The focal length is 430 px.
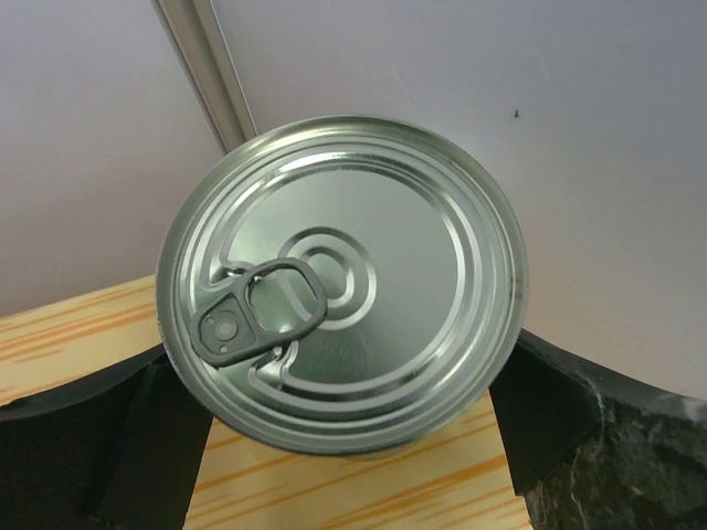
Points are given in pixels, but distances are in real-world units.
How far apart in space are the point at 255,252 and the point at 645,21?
0.402 ft

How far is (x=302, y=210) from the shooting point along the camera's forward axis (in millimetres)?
108

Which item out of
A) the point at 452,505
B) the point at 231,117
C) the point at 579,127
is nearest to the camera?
the point at 579,127

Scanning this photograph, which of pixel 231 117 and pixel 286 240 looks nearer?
pixel 286 240

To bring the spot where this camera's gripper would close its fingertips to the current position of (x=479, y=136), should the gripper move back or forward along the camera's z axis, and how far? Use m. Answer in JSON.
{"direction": "forward", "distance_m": 0.042}

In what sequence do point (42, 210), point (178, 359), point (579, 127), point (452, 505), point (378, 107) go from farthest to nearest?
point (42, 210)
point (378, 107)
point (452, 505)
point (579, 127)
point (178, 359)

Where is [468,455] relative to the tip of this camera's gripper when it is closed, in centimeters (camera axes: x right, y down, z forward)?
(4.7, 5.9, 3.0)

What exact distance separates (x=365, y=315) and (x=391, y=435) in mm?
27

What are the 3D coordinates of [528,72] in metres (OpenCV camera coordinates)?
(0.061, -0.070, 0.152)

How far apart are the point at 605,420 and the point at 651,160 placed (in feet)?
0.344

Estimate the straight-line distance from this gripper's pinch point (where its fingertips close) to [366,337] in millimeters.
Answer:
49

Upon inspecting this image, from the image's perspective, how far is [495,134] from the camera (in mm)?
183

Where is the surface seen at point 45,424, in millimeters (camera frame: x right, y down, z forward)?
(-45, 22, 62)

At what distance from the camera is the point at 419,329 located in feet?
0.331

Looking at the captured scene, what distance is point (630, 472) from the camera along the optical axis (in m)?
0.068

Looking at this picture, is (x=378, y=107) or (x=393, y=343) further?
(x=378, y=107)

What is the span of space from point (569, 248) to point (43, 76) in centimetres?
32.9

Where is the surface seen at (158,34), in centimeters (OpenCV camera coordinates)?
(-14.4, -17.1, 31.1)

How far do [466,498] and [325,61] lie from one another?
229 millimetres

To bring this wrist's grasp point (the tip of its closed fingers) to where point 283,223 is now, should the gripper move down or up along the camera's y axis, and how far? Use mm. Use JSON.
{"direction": "up", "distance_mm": 30}

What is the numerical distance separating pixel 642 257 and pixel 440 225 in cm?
10.9

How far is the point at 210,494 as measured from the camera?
18.1 cm

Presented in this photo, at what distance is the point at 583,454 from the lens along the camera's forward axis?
0.082 metres

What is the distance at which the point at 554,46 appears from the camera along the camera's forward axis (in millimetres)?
140

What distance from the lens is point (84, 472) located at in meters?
0.070

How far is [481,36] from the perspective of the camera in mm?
156

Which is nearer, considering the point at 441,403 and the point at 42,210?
the point at 441,403
